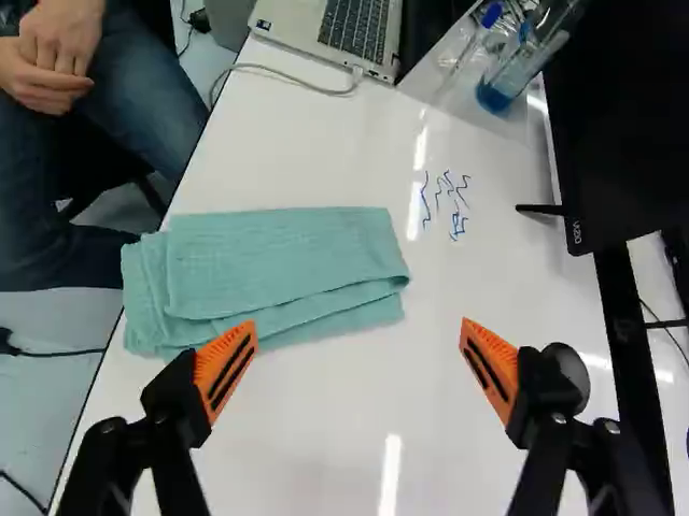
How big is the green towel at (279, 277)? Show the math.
Actual span ≈ 26.0 cm
Edges: (124, 291), (406, 266)
Apparent span = √((406 - 124)² + (291 - 266)²) = 283 px
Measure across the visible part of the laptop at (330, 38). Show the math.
Actual span ≈ 22.4 cm
Edges: (258, 35), (399, 42)
Apparent span = √((399 - 258)² + (42 - 35)²) = 141 px
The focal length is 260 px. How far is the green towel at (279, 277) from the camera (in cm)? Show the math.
Depth = focal length · actual span / apparent span = 260 · 26.0 / 283 = 23.9 cm
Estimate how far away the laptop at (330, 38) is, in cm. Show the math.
Depth = focal length · actual span / apparent span = 260 · 22.4 / 141 = 41.3 cm
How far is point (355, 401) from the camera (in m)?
0.254
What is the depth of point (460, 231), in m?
0.356
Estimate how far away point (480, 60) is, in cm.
49.4
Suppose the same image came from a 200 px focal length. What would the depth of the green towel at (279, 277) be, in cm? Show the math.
Depth = focal length · actual span / apparent span = 200 · 26.0 / 283 = 18.4 cm
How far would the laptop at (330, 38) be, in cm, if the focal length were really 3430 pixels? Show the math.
Depth = focal length · actual span / apparent span = 3430 · 22.4 / 141 = 544.9 cm
